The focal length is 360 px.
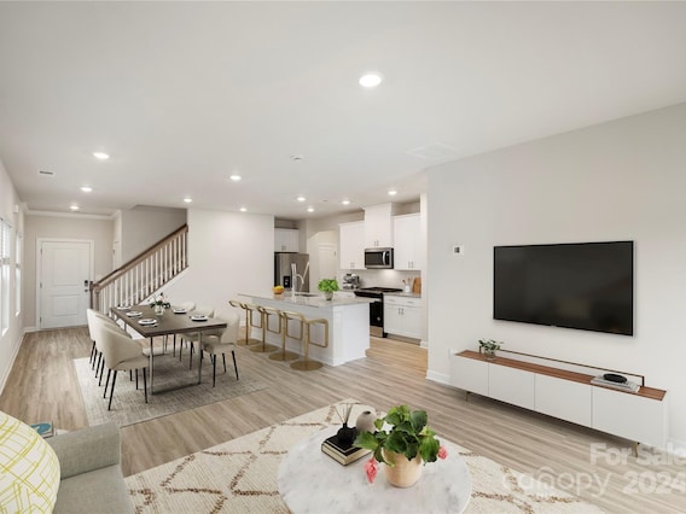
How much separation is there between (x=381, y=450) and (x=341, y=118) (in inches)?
96.6

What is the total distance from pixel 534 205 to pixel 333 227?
6224mm

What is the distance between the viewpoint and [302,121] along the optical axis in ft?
10.0

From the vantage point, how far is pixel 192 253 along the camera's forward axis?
782 cm

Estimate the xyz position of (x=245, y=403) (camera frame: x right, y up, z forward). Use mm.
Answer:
(-1037, -1557, 3801)

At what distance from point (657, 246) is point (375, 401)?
2888 mm

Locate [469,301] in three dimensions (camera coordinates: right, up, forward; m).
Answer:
(1.45, -0.51, 4.23)

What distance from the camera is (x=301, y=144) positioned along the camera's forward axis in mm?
3647

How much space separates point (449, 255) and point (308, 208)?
429cm

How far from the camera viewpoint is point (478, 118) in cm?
309

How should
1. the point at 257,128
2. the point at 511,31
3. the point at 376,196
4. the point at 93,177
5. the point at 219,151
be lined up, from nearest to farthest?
the point at 511,31 → the point at 257,128 → the point at 219,151 → the point at 93,177 → the point at 376,196

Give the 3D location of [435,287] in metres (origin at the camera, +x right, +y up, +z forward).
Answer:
(1.14, -0.38, 4.55)

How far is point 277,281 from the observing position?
9452mm

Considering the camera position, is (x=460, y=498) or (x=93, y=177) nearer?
(x=460, y=498)

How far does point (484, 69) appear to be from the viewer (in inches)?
90.4

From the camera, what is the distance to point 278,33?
188 centimetres

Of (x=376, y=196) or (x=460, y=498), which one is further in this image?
(x=376, y=196)

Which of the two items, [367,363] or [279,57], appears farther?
[367,363]

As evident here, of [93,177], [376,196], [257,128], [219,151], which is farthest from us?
[376,196]

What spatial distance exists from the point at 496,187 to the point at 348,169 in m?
1.78

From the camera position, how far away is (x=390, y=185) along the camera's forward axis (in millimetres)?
5625

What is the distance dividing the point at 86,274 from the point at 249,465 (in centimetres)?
805

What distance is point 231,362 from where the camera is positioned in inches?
207
